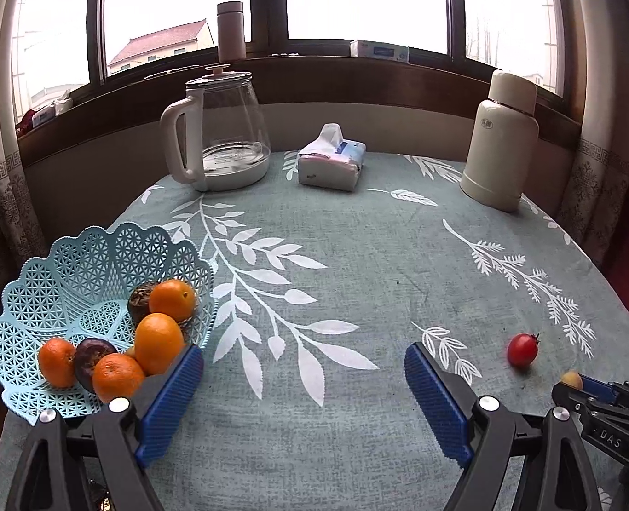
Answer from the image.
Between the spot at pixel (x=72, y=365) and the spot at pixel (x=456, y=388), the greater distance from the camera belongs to the spot at pixel (x=72, y=365).
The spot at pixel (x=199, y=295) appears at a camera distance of 21.5 cm.
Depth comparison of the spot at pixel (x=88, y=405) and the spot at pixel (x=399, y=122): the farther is the spot at pixel (x=399, y=122).
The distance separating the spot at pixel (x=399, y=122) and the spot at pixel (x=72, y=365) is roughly 72.9 cm.
